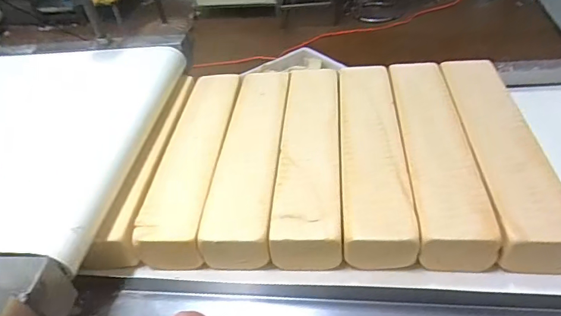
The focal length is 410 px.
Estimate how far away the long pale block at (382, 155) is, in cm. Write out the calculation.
Edge pixels: (375, 66), (382, 269)
Actual size ≈ 27.7 cm
Apparent size = √((382 − 375)² + (269 − 66)²) = 203 px
Depth = focal length × actual size ÷ apparent size = 410 × 27.7 ÷ 203 = 55.9 cm
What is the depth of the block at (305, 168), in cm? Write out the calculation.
Edge pixels: (305, 70), (305, 269)
Actual size ≈ 27.4 cm
Apparent size = 269 − 70 = 199 px
Depth = focal length × actual size ÷ apparent size = 410 × 27.4 ÷ 199 = 56.5 cm
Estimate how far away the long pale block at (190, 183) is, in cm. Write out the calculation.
Edge pixels: (202, 76), (163, 269)
Actual size ≈ 28.1 cm
Apparent size = √((202 − 163)² + (269 − 76)²) = 197 px
Depth = focal length × actual size ÷ apparent size = 410 × 28.1 ÷ 197 = 58.5 cm
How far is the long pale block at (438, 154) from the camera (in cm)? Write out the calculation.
Edge pixels: (430, 63), (463, 272)
Actual size ≈ 27.9 cm
Apparent size = √((463 − 430)² + (272 − 63)²) = 212 px
Depth = focal length × actual size ÷ apparent size = 410 × 27.9 ÷ 212 = 54.0 cm
